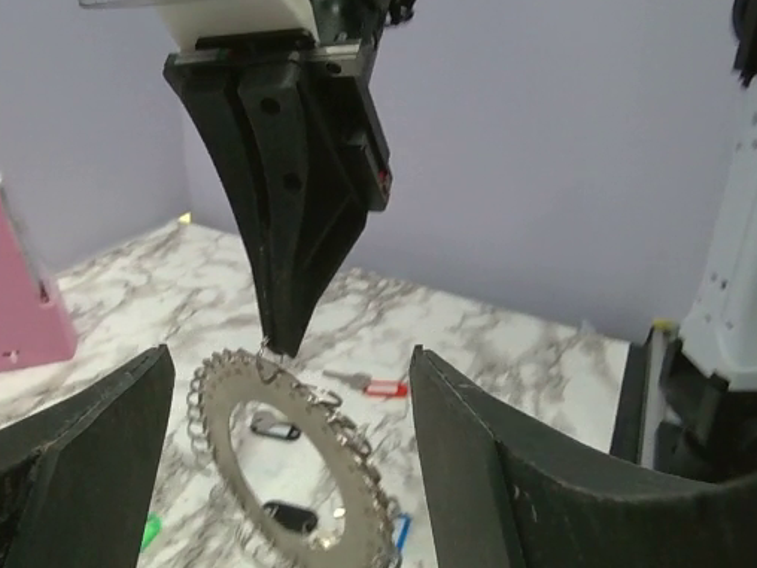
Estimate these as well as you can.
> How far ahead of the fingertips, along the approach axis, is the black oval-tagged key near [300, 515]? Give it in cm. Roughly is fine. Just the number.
8
